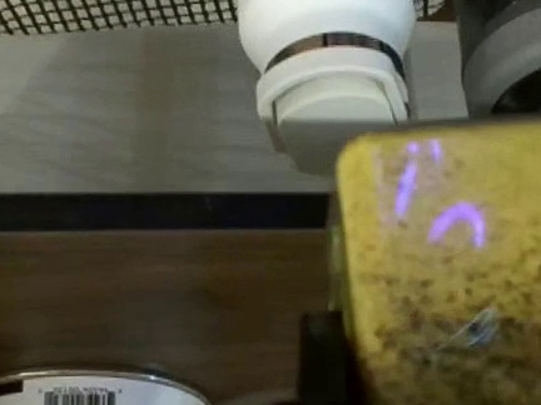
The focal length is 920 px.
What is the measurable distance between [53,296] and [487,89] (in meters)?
0.230

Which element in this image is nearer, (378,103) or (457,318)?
(457,318)

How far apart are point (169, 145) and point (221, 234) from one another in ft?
1.645

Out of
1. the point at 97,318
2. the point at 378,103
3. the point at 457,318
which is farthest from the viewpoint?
the point at 378,103

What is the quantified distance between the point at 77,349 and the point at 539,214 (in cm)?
19.2

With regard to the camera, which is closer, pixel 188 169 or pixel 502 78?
pixel 502 78

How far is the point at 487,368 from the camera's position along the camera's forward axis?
139 mm

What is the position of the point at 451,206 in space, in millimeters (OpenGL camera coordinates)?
(31, -1, -154)

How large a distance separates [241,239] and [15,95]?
548 millimetres

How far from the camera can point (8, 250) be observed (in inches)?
9.72

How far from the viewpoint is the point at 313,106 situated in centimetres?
36.0

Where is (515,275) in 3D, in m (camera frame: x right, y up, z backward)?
(0.040, -0.012, -0.146)

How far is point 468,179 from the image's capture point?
0.157m

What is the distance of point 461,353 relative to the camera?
0.461 ft

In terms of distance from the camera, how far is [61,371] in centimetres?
31.3

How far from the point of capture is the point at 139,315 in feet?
0.933

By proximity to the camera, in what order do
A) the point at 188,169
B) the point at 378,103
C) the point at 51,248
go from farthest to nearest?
the point at 188,169 → the point at 378,103 → the point at 51,248

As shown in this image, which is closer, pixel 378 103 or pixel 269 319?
pixel 269 319

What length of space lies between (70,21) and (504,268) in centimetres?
56.6

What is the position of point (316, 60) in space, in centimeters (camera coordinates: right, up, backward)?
(1.8, 5.5, -36.3)

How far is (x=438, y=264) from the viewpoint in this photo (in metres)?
0.149

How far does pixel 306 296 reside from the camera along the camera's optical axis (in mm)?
281
